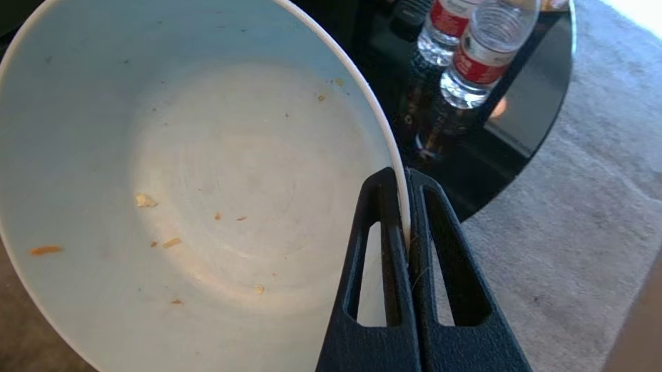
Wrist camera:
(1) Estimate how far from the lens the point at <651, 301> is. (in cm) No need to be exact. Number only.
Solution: 96
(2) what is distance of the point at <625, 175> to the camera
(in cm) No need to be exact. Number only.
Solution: 108
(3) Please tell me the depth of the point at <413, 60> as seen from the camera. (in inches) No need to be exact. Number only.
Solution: 25
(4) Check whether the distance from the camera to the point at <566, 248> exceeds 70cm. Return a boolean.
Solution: true
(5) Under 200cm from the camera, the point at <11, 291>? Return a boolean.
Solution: true
